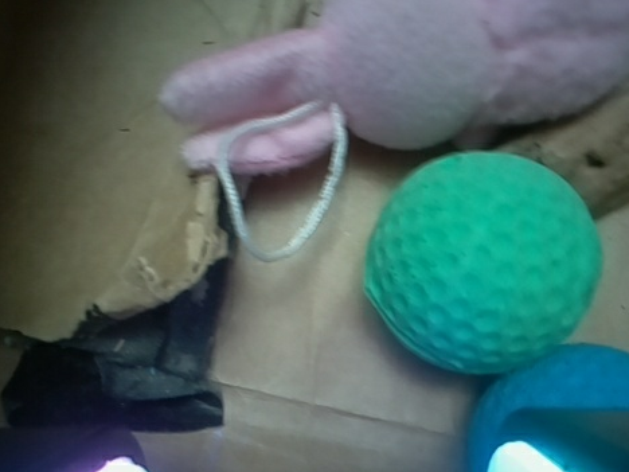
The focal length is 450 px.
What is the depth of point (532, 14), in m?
0.07
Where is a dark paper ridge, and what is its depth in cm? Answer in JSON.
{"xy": [163, 354], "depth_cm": 9.4}
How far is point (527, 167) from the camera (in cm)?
7.2
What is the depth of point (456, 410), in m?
0.09
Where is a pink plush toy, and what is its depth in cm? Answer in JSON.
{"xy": [452, 46], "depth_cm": 6.9}
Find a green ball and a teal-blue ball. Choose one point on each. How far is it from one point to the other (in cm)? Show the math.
Green ball: at (483, 264), depth ≈ 6.8 cm
Teal-blue ball: at (573, 387), depth ≈ 7.5 cm
Difference across the image ≈ 2.8 cm
Depth difference = 7.5 - 6.8 = 0.7 cm
Distance = sqrt(difference across the image^2 + depth difference^2) = sqrt(2.8^2 + 0.7^2) = 2.9 cm
